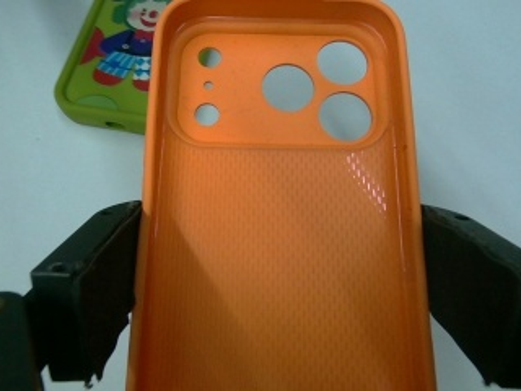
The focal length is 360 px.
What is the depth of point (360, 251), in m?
0.087
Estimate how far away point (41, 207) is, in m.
0.182
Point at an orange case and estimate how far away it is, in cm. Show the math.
Position in the image: (282, 307)
Endpoints: (144, 195), (417, 195)
Size in the image = 417 − 144 = 273 px
Real size ≈ 6.6 cm
Distance from the camera = focal length × real size ÷ size in the image = 360 × 6.6 ÷ 273 = 8.7 cm
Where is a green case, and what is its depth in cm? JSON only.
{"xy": [101, 85], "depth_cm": 19.1}
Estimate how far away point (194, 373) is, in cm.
8.1
